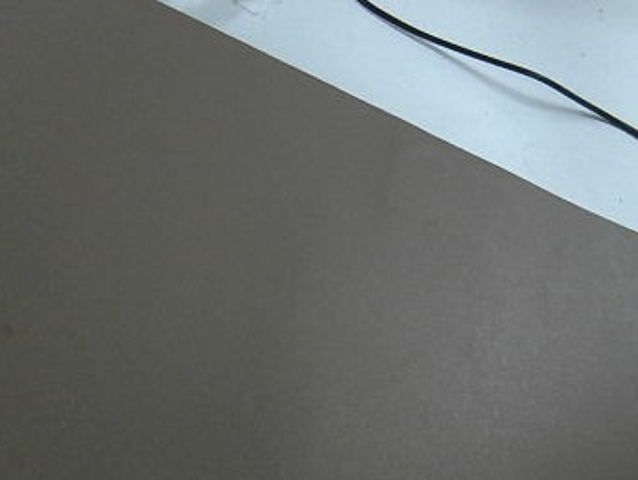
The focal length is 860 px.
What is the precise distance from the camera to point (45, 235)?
0.760 feet

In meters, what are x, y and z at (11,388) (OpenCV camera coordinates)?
(-0.073, 0.036, 0.211)

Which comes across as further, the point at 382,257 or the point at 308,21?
the point at 308,21

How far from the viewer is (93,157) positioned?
0.809 feet

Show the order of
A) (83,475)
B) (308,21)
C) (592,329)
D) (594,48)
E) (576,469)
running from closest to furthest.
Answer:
1. (83,475)
2. (576,469)
3. (592,329)
4. (308,21)
5. (594,48)

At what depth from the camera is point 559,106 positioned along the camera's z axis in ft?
1.554

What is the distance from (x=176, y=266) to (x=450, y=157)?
0.102 metres

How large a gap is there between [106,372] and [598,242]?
16.9 cm

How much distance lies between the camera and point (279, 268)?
0.248m

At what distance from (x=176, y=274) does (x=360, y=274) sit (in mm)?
54

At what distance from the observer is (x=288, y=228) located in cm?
25.5

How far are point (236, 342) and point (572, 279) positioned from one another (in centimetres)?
11.7

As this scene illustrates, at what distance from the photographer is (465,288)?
0.265 meters

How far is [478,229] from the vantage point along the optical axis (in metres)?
0.277

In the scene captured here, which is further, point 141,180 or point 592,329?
point 592,329

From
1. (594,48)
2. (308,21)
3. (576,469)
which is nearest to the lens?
(576,469)

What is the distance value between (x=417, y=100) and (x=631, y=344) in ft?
0.667

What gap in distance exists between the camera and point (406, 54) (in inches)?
17.83

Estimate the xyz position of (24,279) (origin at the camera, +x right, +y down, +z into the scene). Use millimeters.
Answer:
(-74, 10, 225)

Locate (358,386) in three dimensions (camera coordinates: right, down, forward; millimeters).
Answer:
(11, 41, 239)

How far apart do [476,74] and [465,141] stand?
0.046m

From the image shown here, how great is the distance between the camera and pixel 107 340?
0.223 m

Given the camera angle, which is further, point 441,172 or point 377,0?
point 377,0
